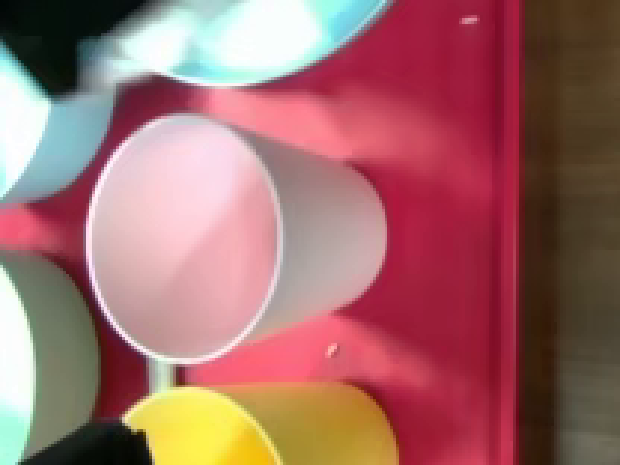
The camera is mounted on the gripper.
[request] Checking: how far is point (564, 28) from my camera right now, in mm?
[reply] 333
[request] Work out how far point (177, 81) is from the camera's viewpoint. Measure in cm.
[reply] 43.0
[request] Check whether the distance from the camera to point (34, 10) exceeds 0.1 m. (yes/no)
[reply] Yes.
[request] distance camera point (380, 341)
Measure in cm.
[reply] 37.4
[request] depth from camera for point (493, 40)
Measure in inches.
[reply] 13.6
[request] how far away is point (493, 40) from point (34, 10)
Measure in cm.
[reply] 15.8
